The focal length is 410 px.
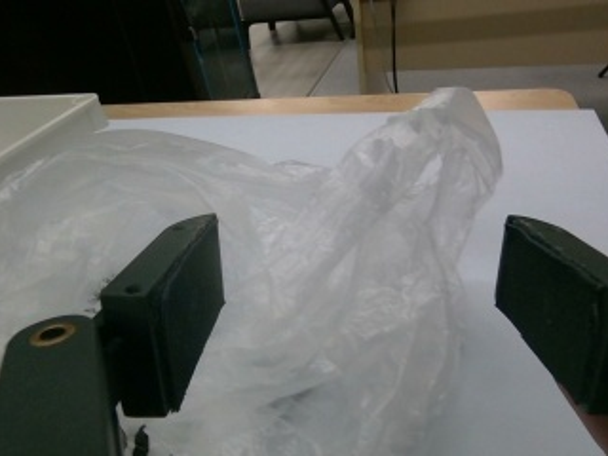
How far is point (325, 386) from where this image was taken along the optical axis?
169 millimetres

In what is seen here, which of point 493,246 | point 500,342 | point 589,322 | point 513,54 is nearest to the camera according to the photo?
point 589,322

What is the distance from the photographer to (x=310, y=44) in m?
3.123

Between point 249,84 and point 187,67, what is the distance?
64.9cm

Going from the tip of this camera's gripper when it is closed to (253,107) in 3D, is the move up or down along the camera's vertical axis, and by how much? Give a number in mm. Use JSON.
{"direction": "up", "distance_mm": 160}

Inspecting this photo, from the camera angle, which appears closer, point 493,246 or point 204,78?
point 493,246

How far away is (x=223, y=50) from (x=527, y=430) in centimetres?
195.6

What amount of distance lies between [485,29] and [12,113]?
138.7 centimetres

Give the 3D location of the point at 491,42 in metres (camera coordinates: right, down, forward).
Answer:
(0.629, -0.623, 1.333)

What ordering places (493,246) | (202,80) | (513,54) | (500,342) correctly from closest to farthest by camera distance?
(500,342) → (493,246) → (513,54) → (202,80)

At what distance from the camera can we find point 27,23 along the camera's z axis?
4.358 ft

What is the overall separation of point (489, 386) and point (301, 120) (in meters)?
0.320

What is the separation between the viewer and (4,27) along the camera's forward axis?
4.259ft

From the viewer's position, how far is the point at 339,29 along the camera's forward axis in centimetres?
320.7

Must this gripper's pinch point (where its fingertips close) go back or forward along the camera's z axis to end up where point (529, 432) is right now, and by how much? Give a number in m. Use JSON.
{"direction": "forward", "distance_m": 0.047}

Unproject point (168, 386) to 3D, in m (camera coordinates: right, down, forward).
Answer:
(-0.023, 0.028, 0.074)

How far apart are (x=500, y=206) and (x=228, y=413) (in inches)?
8.31

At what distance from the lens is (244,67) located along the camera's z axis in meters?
2.074

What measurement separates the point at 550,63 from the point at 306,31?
2.564 metres

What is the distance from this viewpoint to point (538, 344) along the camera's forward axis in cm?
8.1

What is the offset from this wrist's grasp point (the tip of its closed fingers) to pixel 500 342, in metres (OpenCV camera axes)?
(0.077, 0.049, 0.080)

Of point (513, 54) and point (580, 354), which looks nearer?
point (580, 354)

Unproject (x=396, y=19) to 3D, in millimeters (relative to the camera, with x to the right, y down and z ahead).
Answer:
(312, -702, 1365)

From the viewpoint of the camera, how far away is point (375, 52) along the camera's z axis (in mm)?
1466

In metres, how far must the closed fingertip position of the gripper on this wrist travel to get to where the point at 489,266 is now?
0.149

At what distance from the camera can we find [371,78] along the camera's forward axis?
1.569 meters

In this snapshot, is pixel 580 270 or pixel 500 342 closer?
pixel 580 270
